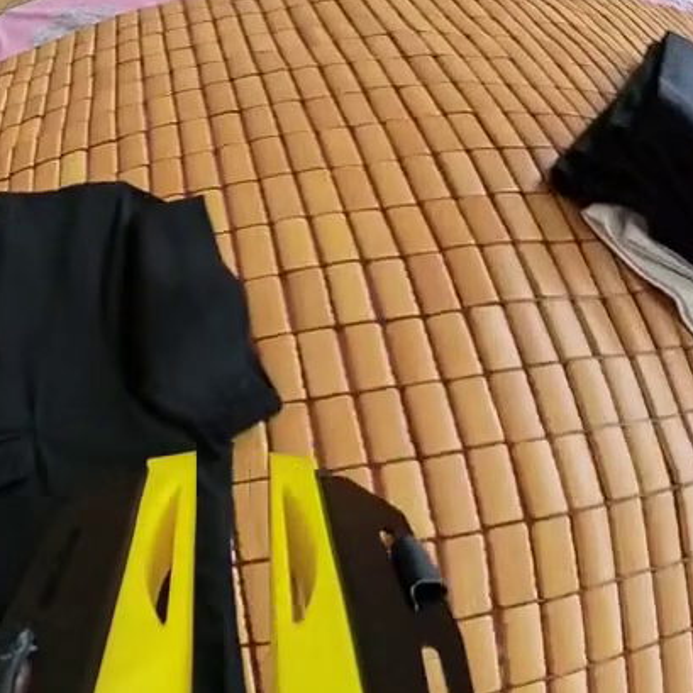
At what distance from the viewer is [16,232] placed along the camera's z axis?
11.59 inches

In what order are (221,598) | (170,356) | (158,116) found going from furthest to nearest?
(158,116) → (170,356) → (221,598)

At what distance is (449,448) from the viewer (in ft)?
0.83

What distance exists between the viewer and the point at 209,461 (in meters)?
0.24

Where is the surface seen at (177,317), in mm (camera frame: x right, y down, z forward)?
(-97, -19, 267)

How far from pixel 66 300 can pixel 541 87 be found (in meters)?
0.43

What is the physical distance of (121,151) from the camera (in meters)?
0.35

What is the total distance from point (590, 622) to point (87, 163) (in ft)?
1.55

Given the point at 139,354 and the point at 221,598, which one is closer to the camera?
the point at 221,598

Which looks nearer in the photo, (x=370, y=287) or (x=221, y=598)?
(x=221, y=598)

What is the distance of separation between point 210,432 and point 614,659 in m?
0.26

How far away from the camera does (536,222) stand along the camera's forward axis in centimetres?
32.6

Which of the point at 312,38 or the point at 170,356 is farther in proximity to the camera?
the point at 312,38

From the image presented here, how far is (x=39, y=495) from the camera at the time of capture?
8.68 inches

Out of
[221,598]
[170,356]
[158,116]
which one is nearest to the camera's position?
[221,598]

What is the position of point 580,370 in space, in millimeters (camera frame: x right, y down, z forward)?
(143, 9, 279)

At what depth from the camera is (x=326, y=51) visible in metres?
0.40

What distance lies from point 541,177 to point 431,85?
122mm

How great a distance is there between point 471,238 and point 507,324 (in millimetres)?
64

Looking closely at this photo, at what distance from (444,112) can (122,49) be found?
1.059 ft

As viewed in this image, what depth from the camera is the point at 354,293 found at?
0.29m

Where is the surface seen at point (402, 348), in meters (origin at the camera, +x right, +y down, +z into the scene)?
(0.032, 0.000, 0.279)

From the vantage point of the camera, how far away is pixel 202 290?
0.910 ft
